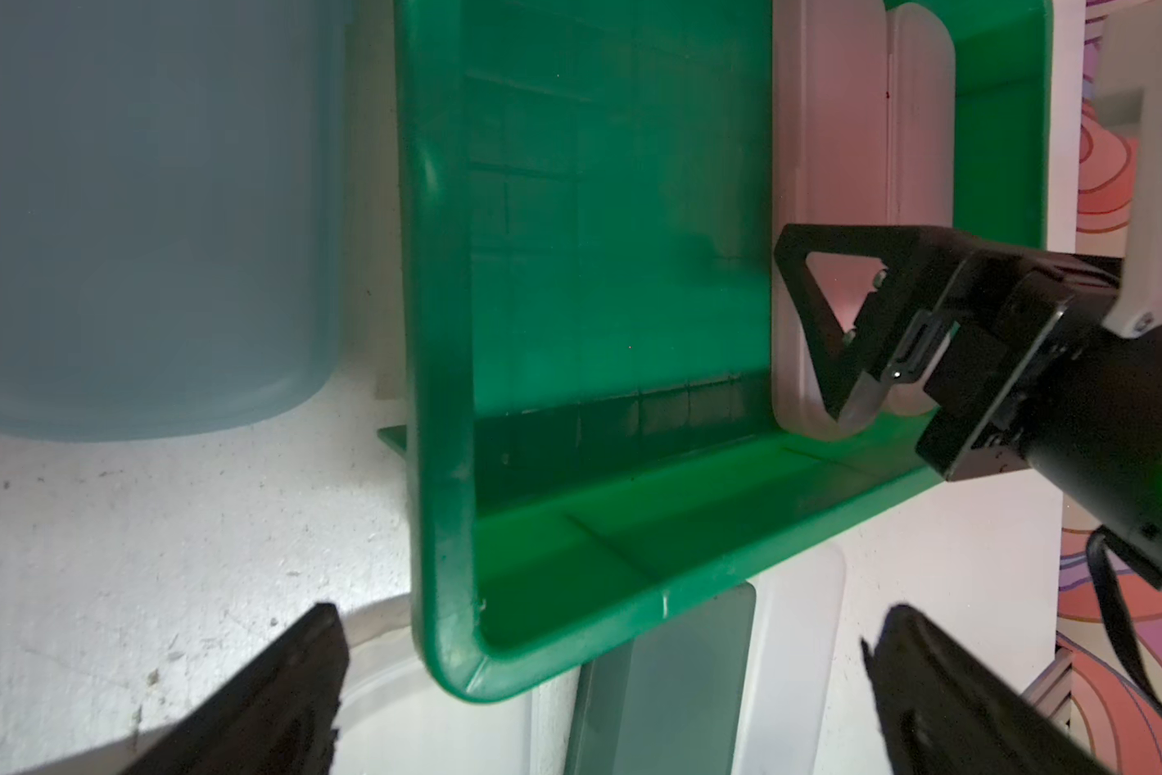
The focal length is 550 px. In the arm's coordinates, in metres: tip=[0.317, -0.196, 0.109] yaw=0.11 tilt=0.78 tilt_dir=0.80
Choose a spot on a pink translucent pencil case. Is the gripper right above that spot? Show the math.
Pink translucent pencil case: at (864, 65)
Going straight down, the gripper lands at: (423, 498)
Error right in the image ≈ 0.210 m
Error up in the image ≈ 0.170 m
Image right, in the arm's axes = (cos(yaw), sin(yaw)) = (cos(0.11), sin(0.11)) = (0.994, 0.110)
Image up, in the arm's axes = (-sin(yaw), cos(yaw)) = (-0.110, 0.994)
Move = error right × image right + error up × image up = 0.210 × (0.994, 0.110) + 0.170 × (-0.110, 0.994) = (0.190, 0.192) m
Target = tip + move = (0.317, -0.196) + (0.190, 0.192) = (0.507, -0.004) m
Distance to move = √(0.190² + 0.192²) = 0.270 m
Lined up (within 0.02 m)? 0.270 ≥ 0.02, so no
